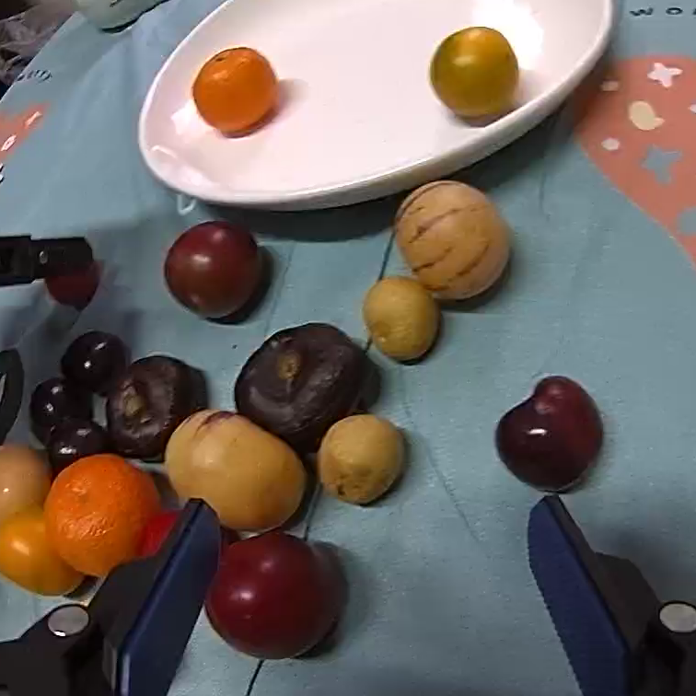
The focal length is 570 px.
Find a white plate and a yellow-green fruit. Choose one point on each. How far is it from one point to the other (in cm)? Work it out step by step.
White plate: pixel (348, 24), depth ≈ 30.0 cm
Yellow-green fruit: pixel (400, 311), depth ≈ 18.4 cm
Gap across the image ≈ 19.0 cm
Depth gap = 30.0 - 18.4 = 11.6 cm
Distance = sqrt(gap across the image^2 + depth gap^2) = sqrt(19.0^2 + 11.6^2) = 22.3 cm
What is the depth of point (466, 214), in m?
0.174
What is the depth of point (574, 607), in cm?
8.8
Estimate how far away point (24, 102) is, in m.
0.440
